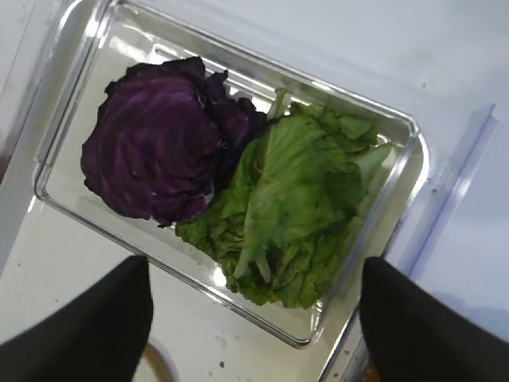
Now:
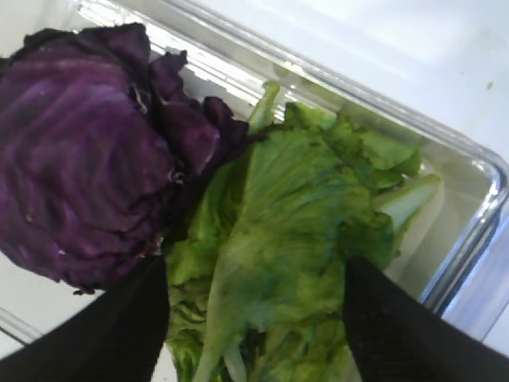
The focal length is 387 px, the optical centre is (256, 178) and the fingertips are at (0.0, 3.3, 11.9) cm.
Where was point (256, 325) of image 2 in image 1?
[276, 242]
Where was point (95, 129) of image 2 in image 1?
[174, 117]
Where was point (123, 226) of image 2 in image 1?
[192, 174]
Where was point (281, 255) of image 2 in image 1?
[290, 196]
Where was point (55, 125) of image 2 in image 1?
[149, 117]
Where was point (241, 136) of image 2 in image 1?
[262, 122]
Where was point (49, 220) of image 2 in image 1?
[146, 174]
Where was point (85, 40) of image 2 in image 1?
[165, 68]
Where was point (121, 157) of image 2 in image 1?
[190, 133]
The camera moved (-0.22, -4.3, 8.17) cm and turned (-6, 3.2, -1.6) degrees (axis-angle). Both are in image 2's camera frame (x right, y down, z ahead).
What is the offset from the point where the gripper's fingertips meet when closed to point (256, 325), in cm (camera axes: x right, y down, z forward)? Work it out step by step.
In image 1: (276, 242)
Lens distortion: small
Without the rotation = (276, 242) rotated by (6, -3.2, 1.6) degrees = (253, 201)
Disparity in y = 201 - 325 = -124 px
Pixels from centre = 201 - 178 = 23 px
Depth = (focal length * move down - pixels from centre * move ahead) / disparity = (387 * (-4.3) - 23 * 8.17) / (-124) = (-1664.1 - 187.91) / (-124) = -1852.01 / (-124) = 14.9 cm
Right of the camera = (x - centre x) * depth / focal length = (256 - 256) * 14.9 / 387 = 0.0 cm
Down from the camera = (y - centre y) * depth / focal length = (325 - 178) * 14.9 / 387 = 5.7 cm
Offset = (right, down, depth) - fingertips = (0.0, 5.7, 14.9) - (0.0, 3.3, 11.9) = (0.0, 2.4, 3.0) cm
Is that point where the fingertips would close? no
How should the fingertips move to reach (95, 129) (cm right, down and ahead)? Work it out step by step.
In image 1: (174, 117)
Lens distortion: small
Without the rotation = (174, 117) rotated by (6, -3.2, 1.6) degrees = (151, 71)
Disparity in y = 71 - 129 = -58 px
Pixels from centre = 71 - 178 = -107 px
Depth = (focal length * move down - pixels from centre * move ahead) / disparity = (387 * (-4.3) - (-107) * 8.17) / (-58) = (-1664.1 - (-874.19)) / (-58) = -789.91 / (-58) = 13.6 cm
Right of the camera = (x - centre x) * depth / focal length = (95 - 256) * 13.6 / 387 = -5.7 cm
Down from the camera = (y - centre y) * depth / focal length = (129 - 178) * 13.6 / 387 = -1.7 cm
Offset = (right, down, depth) - fingertips = (-5.7, -1.7, 13.6) - (0.0, 3.3, 11.9) = (-5.7, -5.0, 1.7) cm
Is that point where the fingertips would close? no
